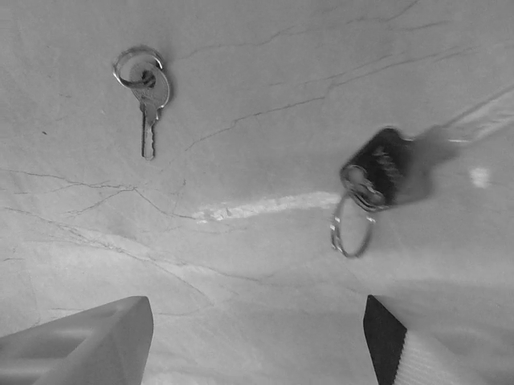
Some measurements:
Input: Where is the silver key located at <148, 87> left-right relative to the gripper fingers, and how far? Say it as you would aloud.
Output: left four centimetres
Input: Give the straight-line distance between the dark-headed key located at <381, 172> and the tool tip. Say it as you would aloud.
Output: six centimetres
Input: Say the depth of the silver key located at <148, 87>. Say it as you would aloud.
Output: ten centimetres
